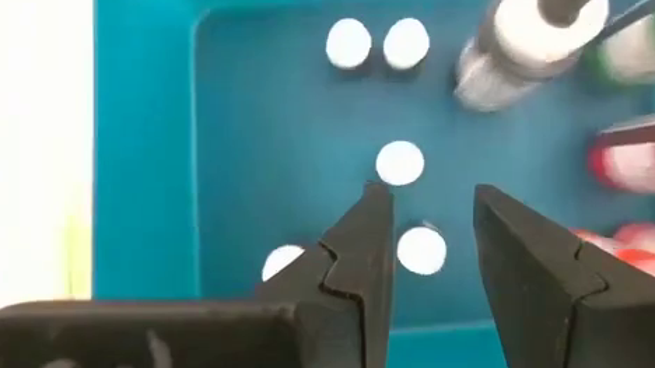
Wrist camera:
I need the small white cap at (399, 157) at the blue rectangular plastic tray at (241, 136). Do I move it left or right in the picture? left
Is the width of the small white cap at (399, 157) larger than 0.04 m? True or false? False.
